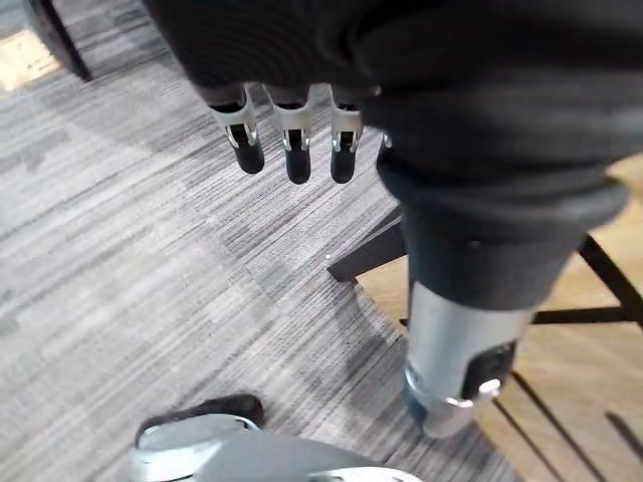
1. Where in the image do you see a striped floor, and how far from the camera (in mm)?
column 120, row 251, 574 millimetres
